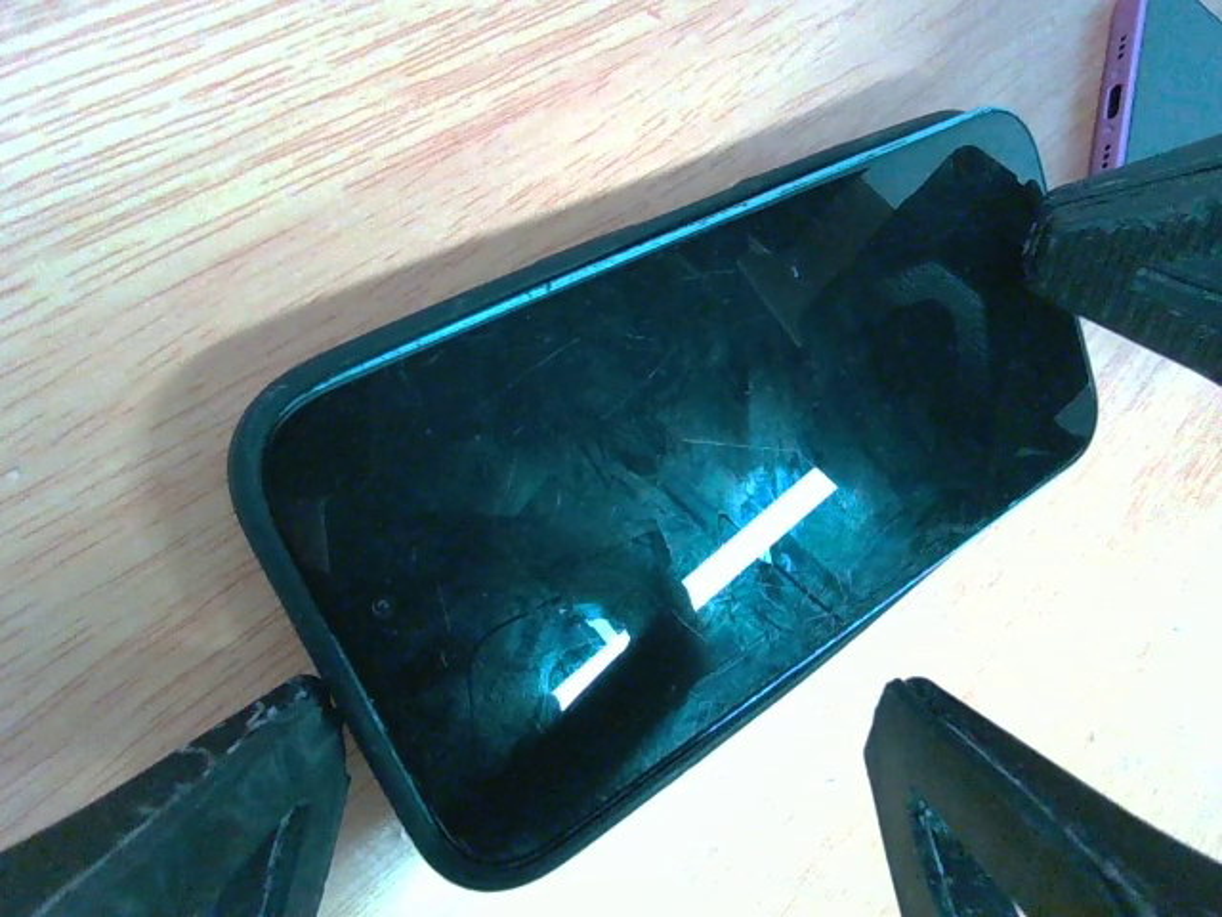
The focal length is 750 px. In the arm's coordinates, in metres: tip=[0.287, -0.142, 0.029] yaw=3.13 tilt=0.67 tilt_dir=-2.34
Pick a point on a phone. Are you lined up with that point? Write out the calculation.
Phone: pixel (566, 516)
Where the gripper would land if it went straight down: (574, 695)
Gap right in the image ≈ -0.001 m
Gap up in the image ≈ 0.025 m
Image right, in the arm's axes = (cos(yaw), sin(yaw)) = (cos(3.13), sin(3.13)) = (-1.000, 0.012)
Image up, in the arm's axes = (-sin(yaw), cos(yaw)) = (-0.012, -1.000)
Move = gap right · image right + gap up · image up = -0.001 · (-1.000, 0.012) + 0.025 · (-0.012, -1.000) = (0.001, -0.025) m
Target = tip + move = (0.287, -0.142) + (0.001, -0.025) = (0.288, -0.167) m
Length of the move = √(0.001² + (-0.025)²) = 0.025 m
Lined up (within 0.02 m)? 0.025 ≥ 0.02, so no
